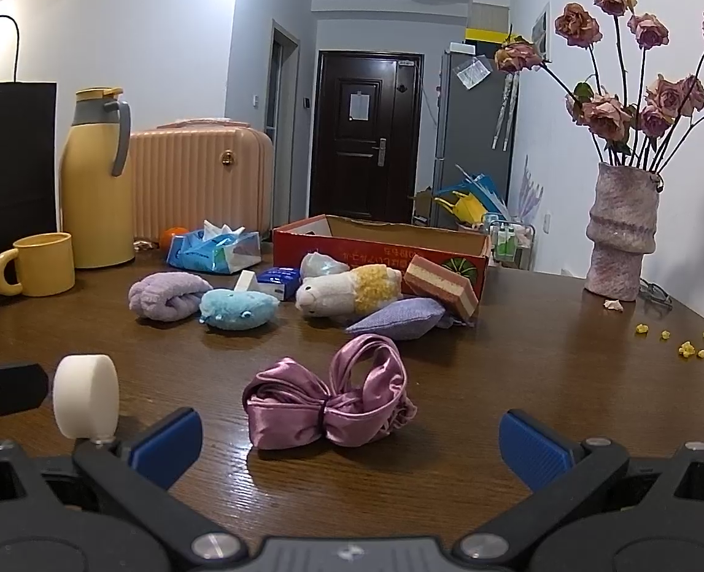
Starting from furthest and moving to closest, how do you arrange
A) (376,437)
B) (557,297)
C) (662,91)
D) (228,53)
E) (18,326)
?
(228,53) > (557,297) > (662,91) > (18,326) > (376,437)

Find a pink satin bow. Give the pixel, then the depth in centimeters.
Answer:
(332, 404), 29.7 centimeters

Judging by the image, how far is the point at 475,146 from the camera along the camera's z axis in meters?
3.106

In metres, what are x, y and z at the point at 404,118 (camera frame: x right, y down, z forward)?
(0.563, -1.817, 4.714)

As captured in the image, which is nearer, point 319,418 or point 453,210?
point 319,418

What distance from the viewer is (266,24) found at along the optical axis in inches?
128.57

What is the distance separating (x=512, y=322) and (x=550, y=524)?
548mm

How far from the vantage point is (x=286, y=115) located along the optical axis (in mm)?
4177

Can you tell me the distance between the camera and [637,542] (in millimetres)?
48

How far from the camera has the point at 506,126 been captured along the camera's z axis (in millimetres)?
3012

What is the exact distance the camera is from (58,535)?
0.158ft

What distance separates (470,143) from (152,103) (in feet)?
7.591

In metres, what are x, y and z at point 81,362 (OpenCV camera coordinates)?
(-0.180, 0.049, 0.263)

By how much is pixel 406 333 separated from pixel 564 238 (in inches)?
59.01

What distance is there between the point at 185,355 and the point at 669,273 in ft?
3.160

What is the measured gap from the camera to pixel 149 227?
0.845 m

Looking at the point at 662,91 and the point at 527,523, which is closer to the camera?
the point at 527,523

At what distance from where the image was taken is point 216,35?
271.5cm
